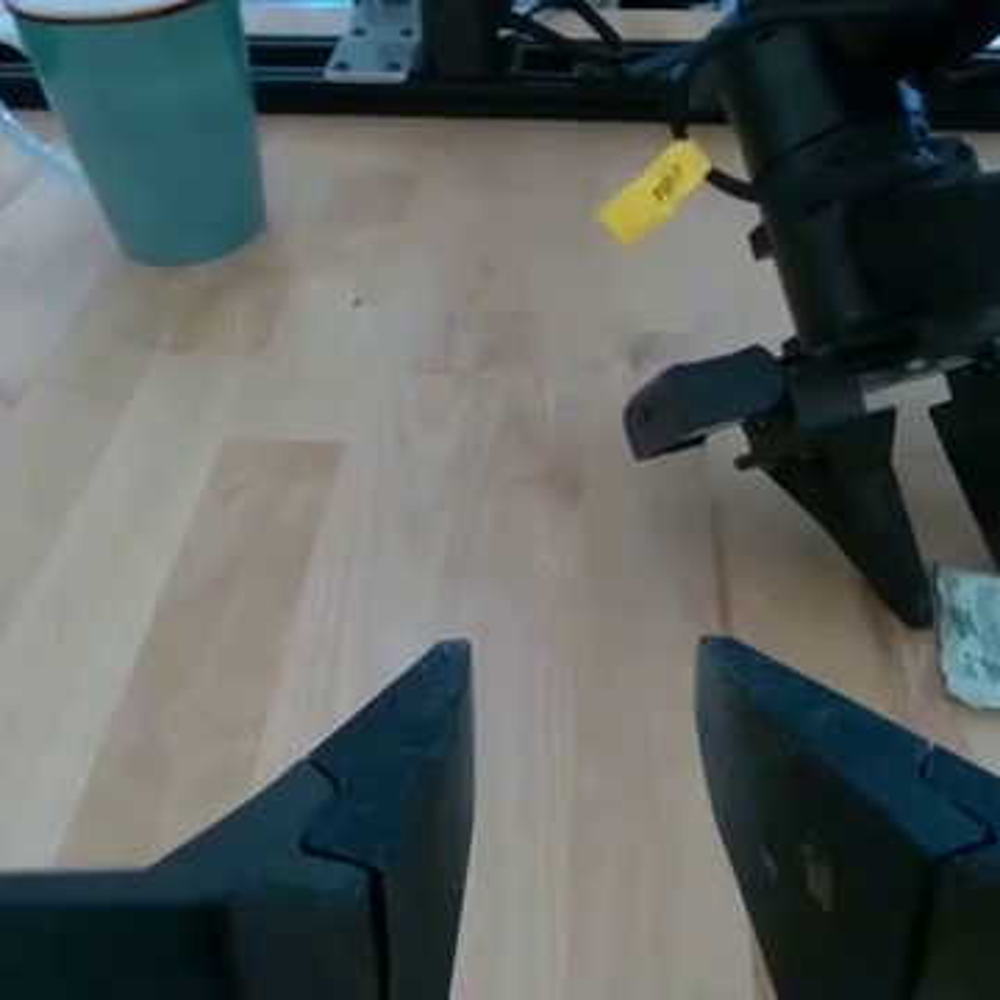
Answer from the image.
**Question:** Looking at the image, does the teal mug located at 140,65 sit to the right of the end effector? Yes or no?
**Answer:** no

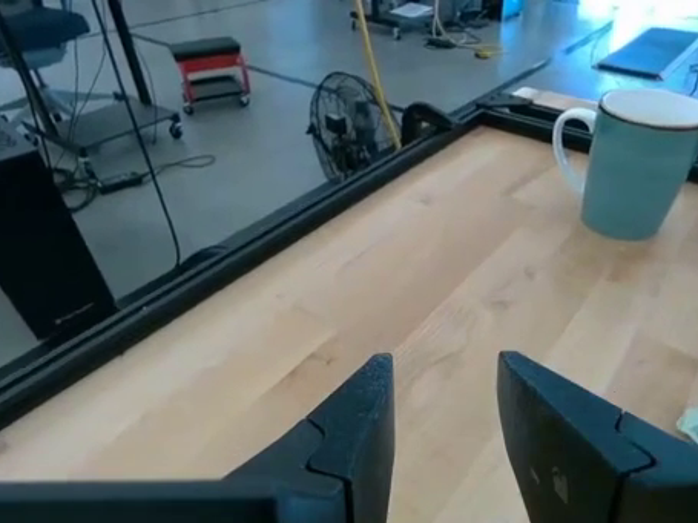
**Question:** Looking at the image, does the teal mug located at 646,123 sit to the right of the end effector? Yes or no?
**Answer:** yes

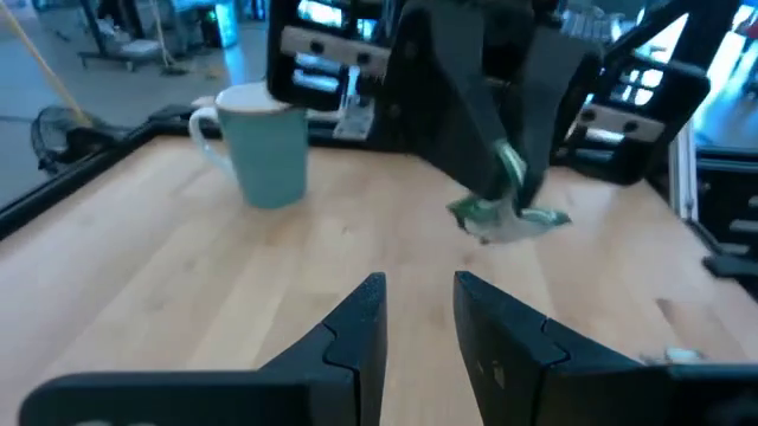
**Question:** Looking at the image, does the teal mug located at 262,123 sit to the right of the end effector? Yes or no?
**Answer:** no

